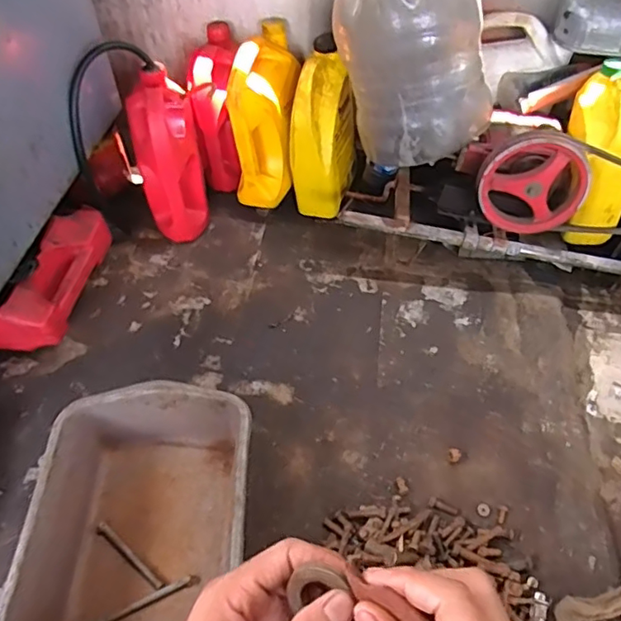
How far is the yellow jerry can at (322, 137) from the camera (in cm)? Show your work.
Edges: (322, 34), (322, 219)
Real size ~ 38.5 cm
Size in the image = 219 - 34 = 185 px
Focal length ~ 550 px
Depth = focal length * real size / size in the image = 550 * 38.5 / 185 = 114.5 cm
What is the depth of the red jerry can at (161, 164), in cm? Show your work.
Edges: (156, 63), (190, 241)
Real size ~ 36.0 cm
Size in the image = sqrt((190 - 156)**2 + (241 - 63)**2) = 181 px
Depth = focal length * real size / size in the image = 550 * 36.0 / 181 = 109.4 cm
